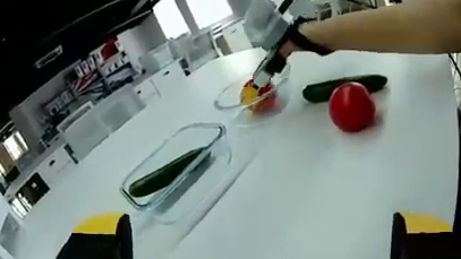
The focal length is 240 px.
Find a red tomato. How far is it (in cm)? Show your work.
Location: (351, 108)
Edges: (340, 85), (362, 129)
Apparent span = √((362 - 340)² + (129 - 85)²) = 49 px
True span ≈ 6.8 cm
Depth = focal length · true span / apparent span = 240 · 6.8 / 49 = 33.3 cm
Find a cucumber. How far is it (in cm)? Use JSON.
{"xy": [316, 93], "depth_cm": 42.4}
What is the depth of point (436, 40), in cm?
27.5
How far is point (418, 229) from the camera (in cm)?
7.0
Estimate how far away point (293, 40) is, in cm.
38.2
